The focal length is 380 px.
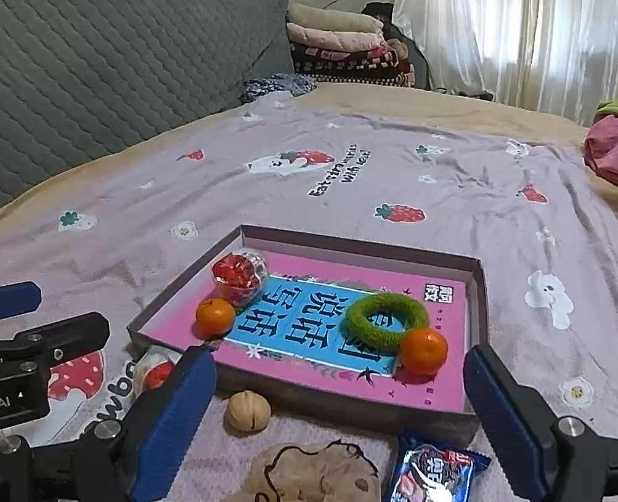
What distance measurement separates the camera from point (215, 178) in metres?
0.647

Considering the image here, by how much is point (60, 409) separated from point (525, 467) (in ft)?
1.134

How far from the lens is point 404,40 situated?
222.5 cm

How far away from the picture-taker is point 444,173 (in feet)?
2.280

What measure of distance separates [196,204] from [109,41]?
643mm

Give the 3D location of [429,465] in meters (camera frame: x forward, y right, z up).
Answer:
(0.206, 0.075, -0.139)

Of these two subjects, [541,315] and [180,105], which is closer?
[541,315]

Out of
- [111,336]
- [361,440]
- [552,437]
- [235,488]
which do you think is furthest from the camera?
[111,336]

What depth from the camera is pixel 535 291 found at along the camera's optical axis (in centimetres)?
38.6

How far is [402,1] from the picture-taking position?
2.232 m

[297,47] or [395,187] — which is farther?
[297,47]

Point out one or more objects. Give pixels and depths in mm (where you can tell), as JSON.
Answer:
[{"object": "shallow grey box", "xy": [358, 406], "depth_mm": 246}, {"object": "beige drawstring pouch", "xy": [303, 499], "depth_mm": 182}, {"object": "grey quilted headboard", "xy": [7, 64]}, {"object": "blue biscuit packet", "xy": [435, 481], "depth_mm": 197}, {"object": "walnut", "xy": [249, 411], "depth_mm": 251}, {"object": "clear wrapped red snack", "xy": [241, 274]}]

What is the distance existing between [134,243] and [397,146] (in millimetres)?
591

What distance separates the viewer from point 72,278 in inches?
16.73

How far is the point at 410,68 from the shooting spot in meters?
2.215

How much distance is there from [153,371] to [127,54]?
0.972 metres

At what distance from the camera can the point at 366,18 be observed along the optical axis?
1731 millimetres

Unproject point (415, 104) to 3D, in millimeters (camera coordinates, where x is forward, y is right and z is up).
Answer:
(1321, 397, 559)
